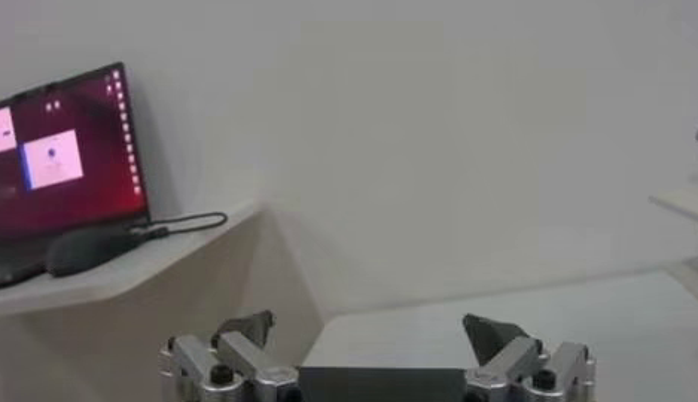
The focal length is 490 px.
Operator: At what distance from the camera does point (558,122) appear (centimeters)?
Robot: 64.9
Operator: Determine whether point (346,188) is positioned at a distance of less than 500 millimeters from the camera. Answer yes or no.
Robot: no
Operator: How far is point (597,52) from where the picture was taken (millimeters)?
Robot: 625
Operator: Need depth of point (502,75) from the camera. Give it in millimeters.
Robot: 661
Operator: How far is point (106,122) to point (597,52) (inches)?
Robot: 29.8
